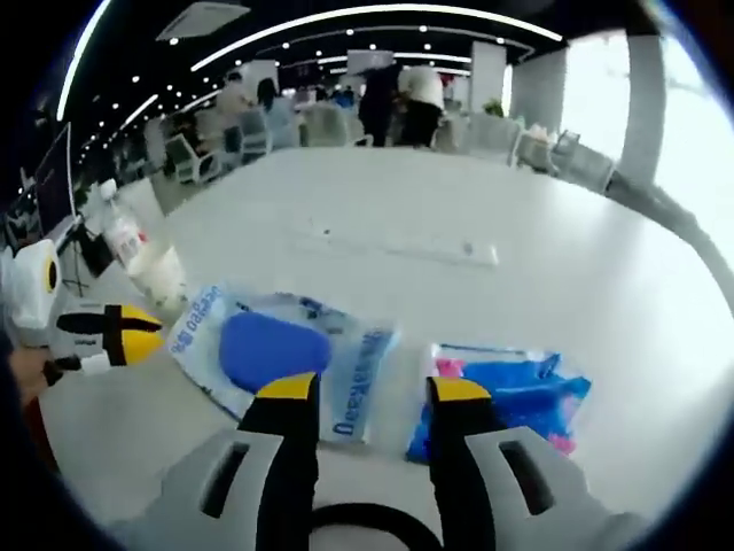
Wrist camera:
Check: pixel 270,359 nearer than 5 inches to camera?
Nope
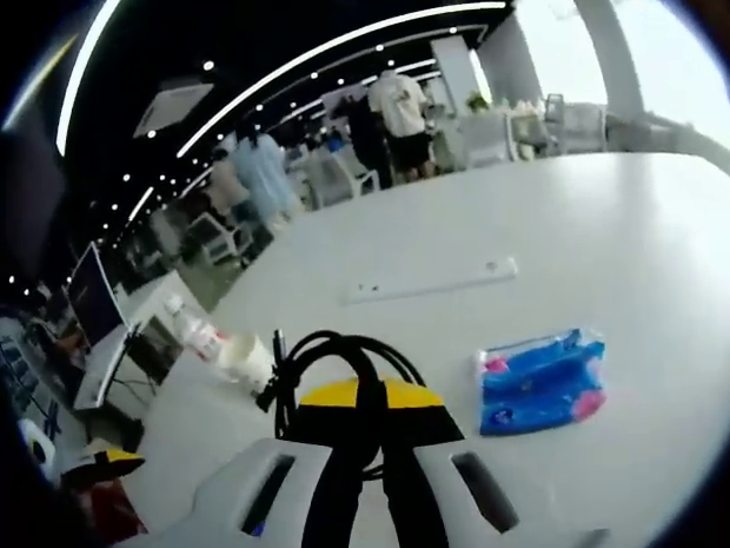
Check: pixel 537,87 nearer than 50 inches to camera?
Nope
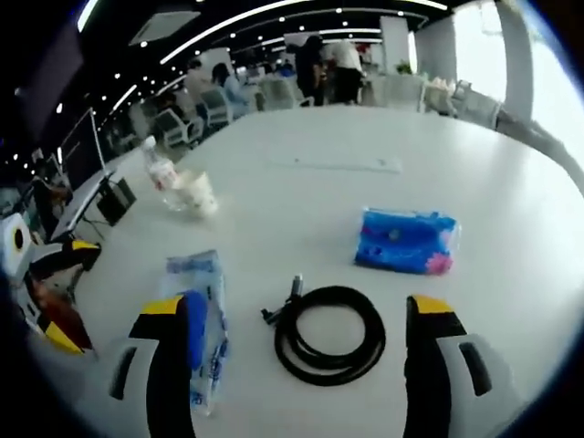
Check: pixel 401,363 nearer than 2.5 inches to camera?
Nope
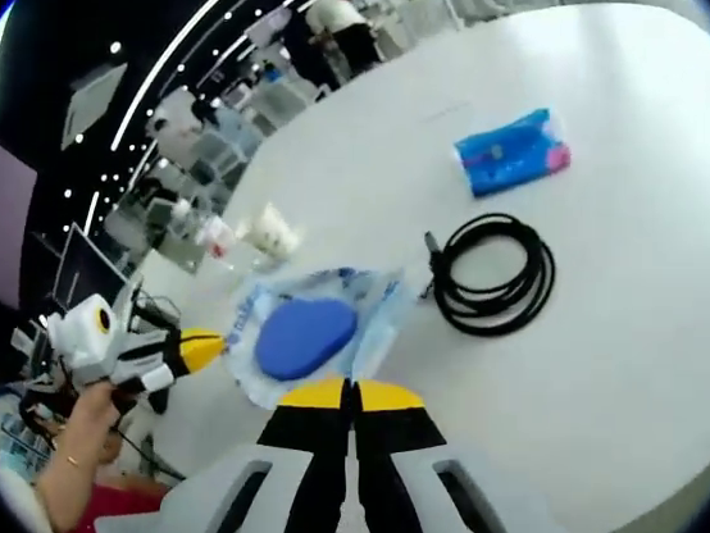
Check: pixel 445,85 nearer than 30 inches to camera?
Yep
